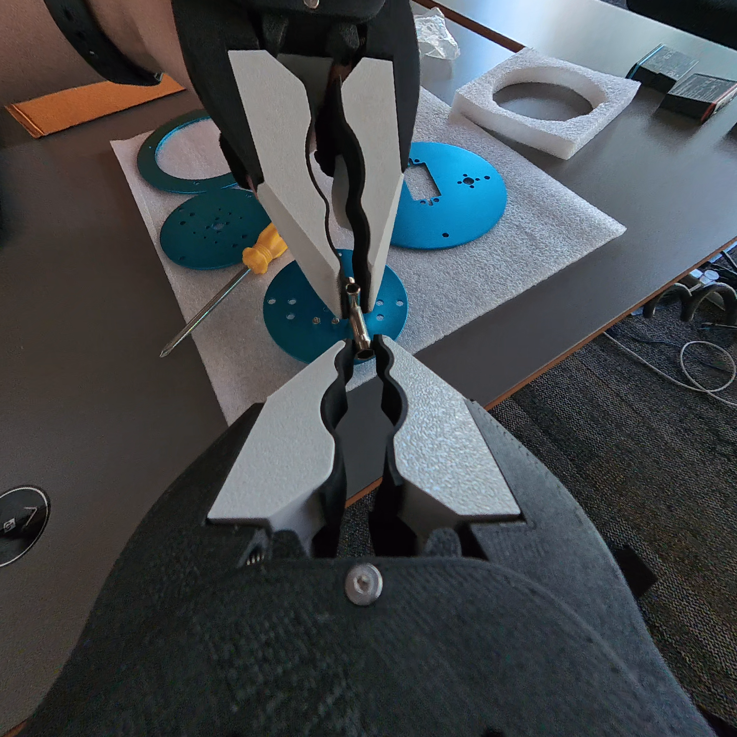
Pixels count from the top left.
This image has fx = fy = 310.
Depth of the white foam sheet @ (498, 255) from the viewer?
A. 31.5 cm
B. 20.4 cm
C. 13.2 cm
B
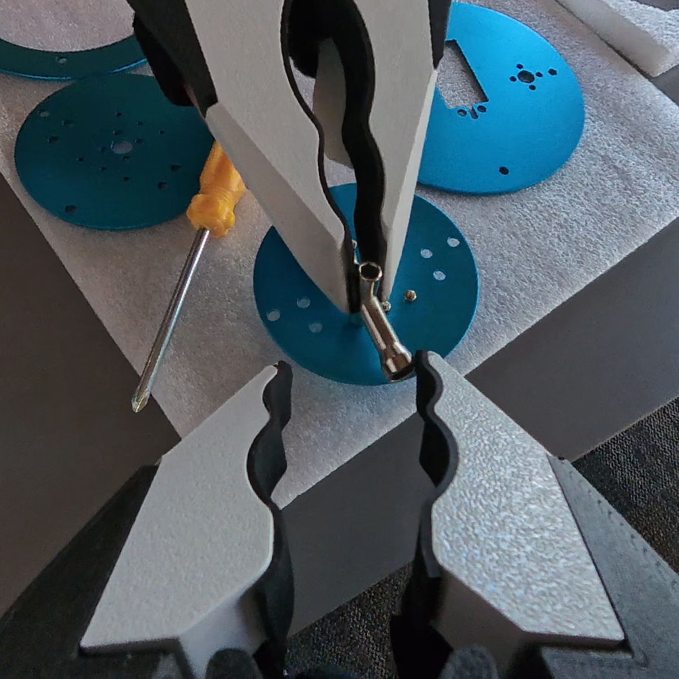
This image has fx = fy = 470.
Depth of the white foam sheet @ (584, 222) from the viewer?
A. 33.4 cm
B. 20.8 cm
B
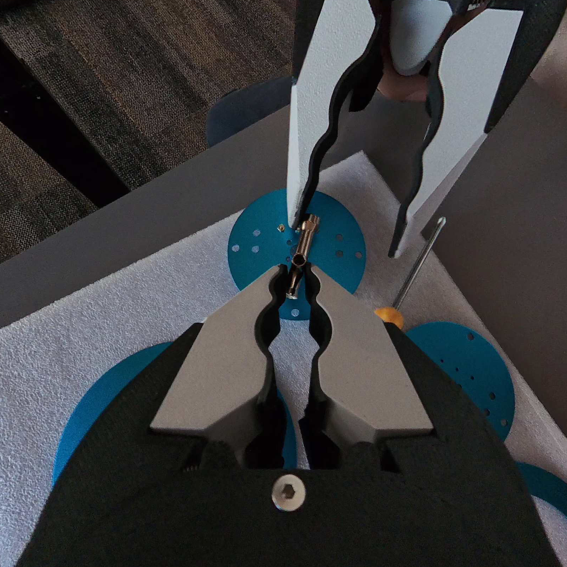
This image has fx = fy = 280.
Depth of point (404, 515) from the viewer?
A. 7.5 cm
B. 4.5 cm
B
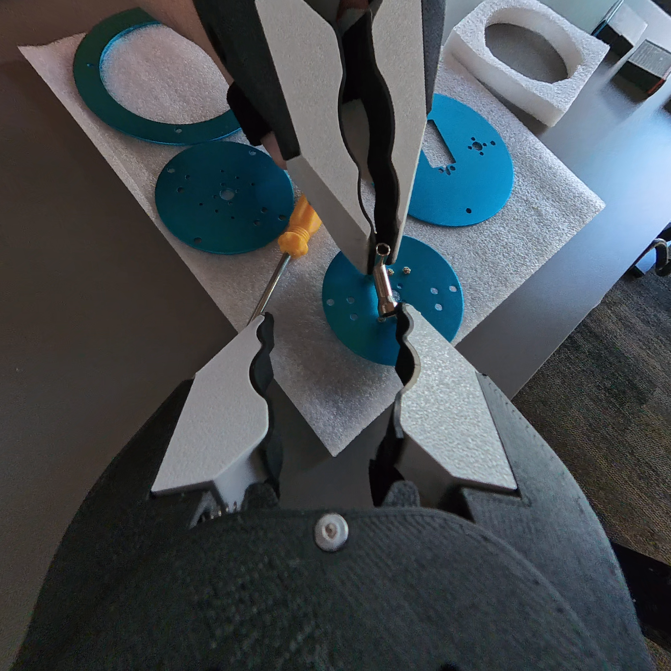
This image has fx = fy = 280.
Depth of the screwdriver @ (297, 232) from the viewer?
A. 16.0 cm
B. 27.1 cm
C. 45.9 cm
A
